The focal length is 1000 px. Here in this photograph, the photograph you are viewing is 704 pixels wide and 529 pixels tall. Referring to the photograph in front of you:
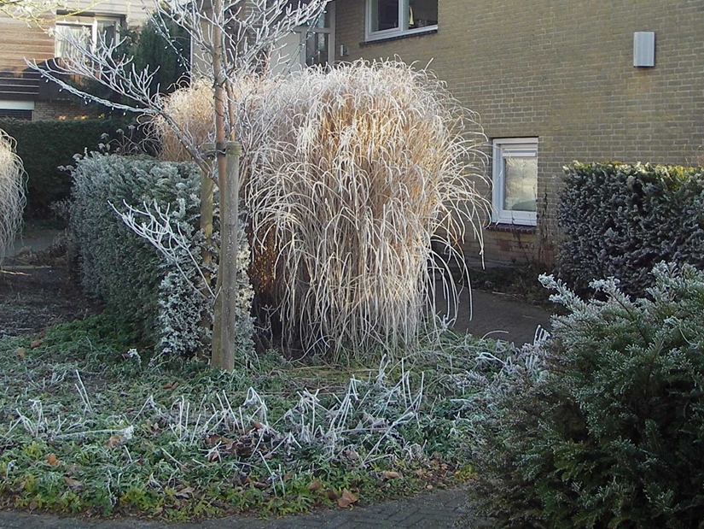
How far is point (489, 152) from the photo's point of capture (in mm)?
14284

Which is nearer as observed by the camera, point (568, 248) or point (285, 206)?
point (285, 206)

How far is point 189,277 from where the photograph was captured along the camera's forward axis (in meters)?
6.98

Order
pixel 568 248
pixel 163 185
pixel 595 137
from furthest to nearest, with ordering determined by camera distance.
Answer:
pixel 595 137 > pixel 568 248 > pixel 163 185

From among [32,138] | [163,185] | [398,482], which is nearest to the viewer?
[398,482]

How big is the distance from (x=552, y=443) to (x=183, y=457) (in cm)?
257

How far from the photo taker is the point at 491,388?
16.4ft

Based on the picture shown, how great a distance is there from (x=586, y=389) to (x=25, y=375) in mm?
4991

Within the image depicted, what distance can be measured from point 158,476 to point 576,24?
966cm

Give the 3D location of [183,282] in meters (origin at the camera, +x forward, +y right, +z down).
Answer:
(6.96, -1.18, 0.12)

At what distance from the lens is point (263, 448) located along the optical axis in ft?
17.6

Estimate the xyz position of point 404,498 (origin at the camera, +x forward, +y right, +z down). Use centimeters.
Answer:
(498, 26, 117)

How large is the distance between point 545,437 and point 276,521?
182 cm

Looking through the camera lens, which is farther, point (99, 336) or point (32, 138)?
point (32, 138)

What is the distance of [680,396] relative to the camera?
299 cm

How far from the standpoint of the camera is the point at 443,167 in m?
7.59

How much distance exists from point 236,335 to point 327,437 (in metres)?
1.82

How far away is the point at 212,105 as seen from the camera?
870 cm

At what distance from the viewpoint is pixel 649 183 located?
9.64 metres

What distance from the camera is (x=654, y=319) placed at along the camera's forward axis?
130 inches

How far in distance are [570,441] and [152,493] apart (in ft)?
8.05

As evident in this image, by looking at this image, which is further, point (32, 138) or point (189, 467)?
point (32, 138)

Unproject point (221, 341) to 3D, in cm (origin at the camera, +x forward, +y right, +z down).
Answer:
(675, -88, 52)
